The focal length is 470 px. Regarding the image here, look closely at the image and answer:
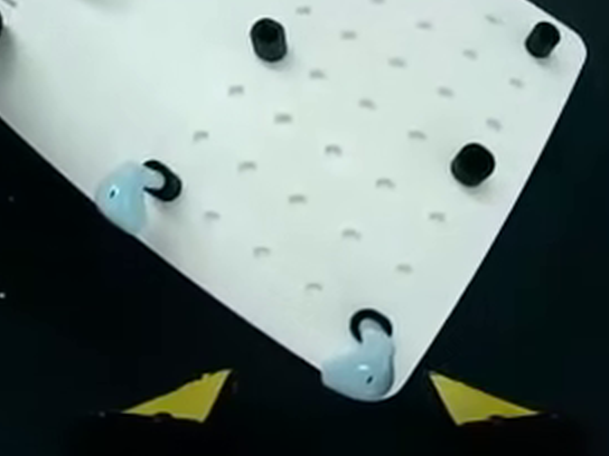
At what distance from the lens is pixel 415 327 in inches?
5.65

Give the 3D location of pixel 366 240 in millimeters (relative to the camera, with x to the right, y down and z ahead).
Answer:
(19, 4, 148)

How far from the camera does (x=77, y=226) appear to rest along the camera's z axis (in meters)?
0.161

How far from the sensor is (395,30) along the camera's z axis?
6.22 inches

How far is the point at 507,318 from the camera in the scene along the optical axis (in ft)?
0.488

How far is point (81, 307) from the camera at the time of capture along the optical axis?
15.7 cm

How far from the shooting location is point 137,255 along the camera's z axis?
15.8cm

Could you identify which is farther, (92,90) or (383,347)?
(92,90)

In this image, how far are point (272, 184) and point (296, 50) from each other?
50 millimetres

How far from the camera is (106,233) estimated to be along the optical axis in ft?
0.525

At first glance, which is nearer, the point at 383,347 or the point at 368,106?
the point at 383,347

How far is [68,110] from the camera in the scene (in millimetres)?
160

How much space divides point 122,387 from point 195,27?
13.4cm

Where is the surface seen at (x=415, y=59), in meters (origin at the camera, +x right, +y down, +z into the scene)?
(0.039, -0.060, 0.156)

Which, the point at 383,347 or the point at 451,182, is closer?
the point at 383,347

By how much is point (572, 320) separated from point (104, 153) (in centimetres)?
17.8

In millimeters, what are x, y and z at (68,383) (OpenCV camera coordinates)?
(-88, 58, 153)

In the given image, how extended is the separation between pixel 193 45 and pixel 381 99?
0.071m

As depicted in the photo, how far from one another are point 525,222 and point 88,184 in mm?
155

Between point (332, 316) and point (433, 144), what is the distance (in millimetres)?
65

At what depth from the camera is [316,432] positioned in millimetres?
147
